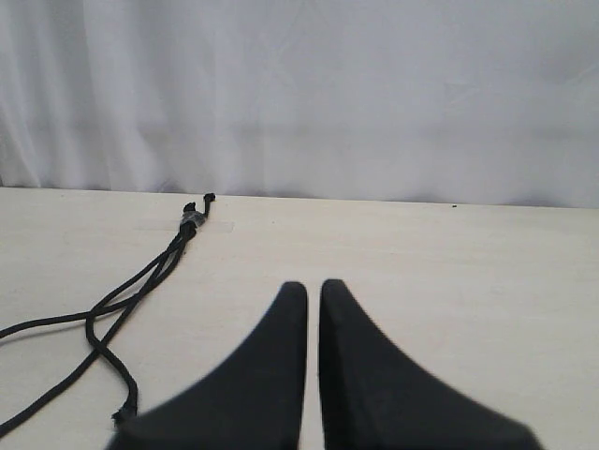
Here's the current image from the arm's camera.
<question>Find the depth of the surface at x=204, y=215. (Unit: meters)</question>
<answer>0.685 m</answer>
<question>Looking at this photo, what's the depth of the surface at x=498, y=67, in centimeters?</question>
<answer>62.0 cm</answer>
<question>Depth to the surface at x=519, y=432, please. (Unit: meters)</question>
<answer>0.054 m</answer>
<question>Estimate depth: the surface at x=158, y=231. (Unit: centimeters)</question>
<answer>65.4 cm</answer>
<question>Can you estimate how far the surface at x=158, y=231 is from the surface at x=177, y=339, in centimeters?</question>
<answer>24.2 cm</answer>
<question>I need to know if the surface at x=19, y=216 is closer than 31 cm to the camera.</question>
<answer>no</answer>
